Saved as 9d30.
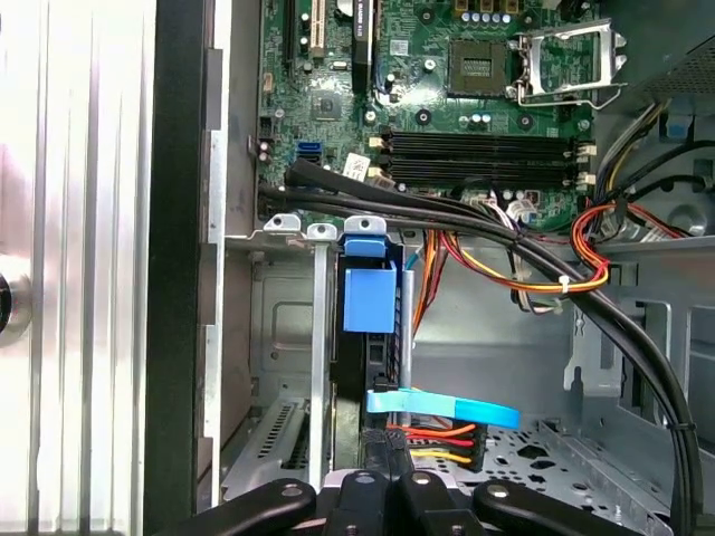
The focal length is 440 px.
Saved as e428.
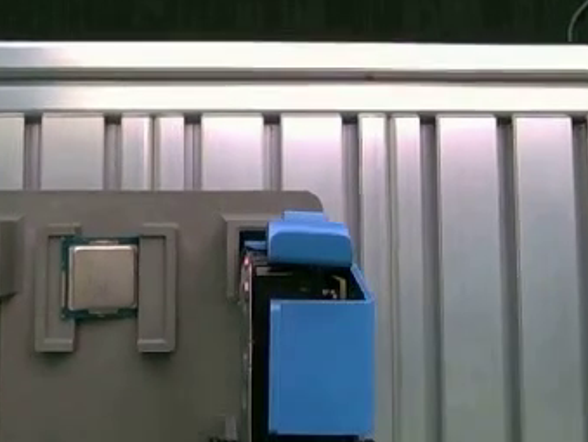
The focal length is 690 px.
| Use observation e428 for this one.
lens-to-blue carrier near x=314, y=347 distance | 13 cm |
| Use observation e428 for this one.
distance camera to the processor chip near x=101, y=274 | 32 cm |
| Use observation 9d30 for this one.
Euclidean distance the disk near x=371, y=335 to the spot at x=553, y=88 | 25 cm |
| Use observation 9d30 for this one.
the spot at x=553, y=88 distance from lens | 32 cm |
